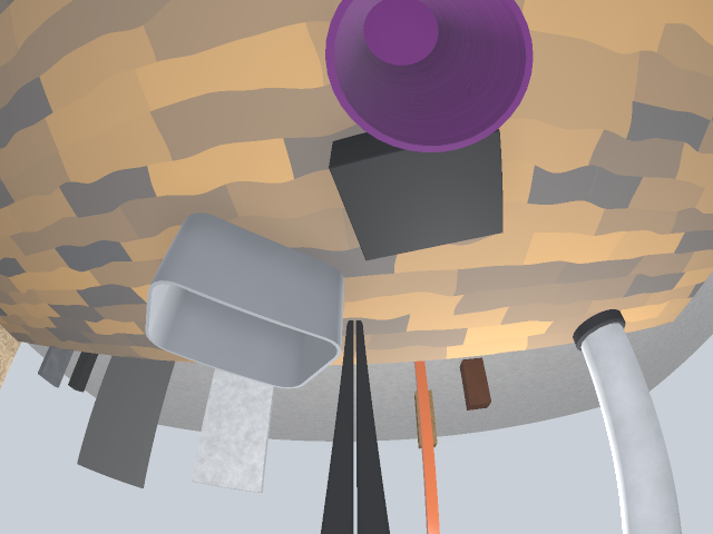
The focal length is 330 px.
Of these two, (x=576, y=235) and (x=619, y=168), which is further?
(x=576, y=235)

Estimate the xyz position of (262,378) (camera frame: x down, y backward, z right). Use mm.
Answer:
(123, -342, -103)

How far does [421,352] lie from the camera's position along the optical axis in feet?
1.481

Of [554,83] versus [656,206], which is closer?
[554,83]

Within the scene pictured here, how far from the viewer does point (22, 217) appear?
26.7 cm

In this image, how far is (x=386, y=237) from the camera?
0.245 metres

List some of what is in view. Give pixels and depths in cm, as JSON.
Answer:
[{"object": "bin", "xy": [250, 287], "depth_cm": 25.8}, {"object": "box", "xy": [418, 194], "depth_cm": 21.7}, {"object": "cup", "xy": [429, 68], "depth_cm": 17.1}]

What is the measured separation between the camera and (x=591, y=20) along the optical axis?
0.147 metres

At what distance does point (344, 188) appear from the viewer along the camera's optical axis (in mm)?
214

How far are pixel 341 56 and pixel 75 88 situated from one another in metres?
0.245

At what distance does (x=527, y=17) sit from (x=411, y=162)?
0.440 feet

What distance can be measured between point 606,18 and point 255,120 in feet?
0.894

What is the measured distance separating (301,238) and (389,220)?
10.1 cm

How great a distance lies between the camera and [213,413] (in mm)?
2141

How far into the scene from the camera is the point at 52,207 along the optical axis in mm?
262

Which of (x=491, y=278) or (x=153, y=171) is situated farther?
(x=491, y=278)

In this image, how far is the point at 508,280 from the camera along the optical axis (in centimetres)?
34.3

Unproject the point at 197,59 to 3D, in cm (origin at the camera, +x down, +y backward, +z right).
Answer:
(-14.3, -18.1, -10.9)
